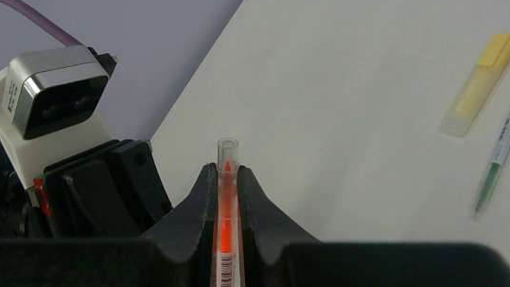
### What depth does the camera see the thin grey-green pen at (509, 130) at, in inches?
12.6 inches or so.

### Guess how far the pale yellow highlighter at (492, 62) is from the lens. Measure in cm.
Maybe 35.3 centimetres.

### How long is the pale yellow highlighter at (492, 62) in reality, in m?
Roughly 0.114 metres at its longest.

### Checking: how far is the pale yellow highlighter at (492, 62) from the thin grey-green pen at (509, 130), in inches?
About 2.9 inches apart.

